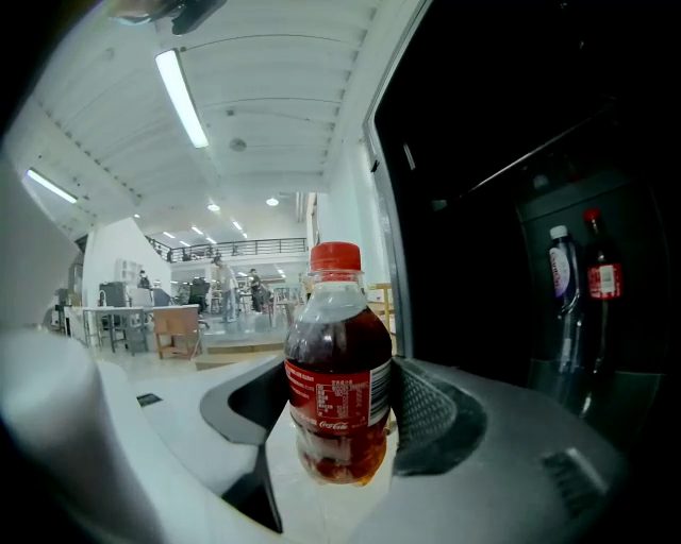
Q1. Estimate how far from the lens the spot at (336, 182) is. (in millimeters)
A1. ~2166 millimeters

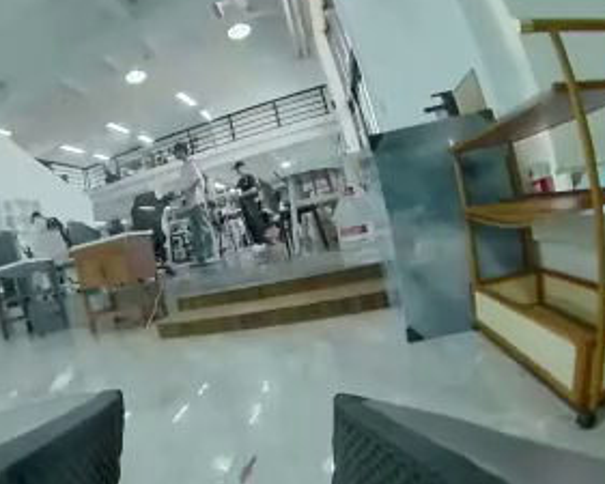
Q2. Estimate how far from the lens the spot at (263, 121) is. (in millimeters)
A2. ~5862 millimeters

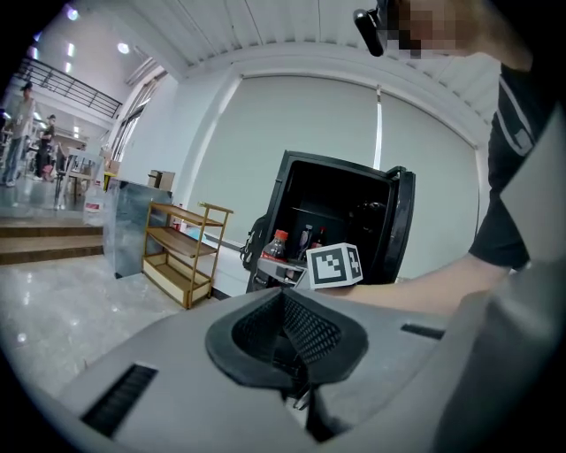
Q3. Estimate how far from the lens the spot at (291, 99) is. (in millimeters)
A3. ~1135 millimeters

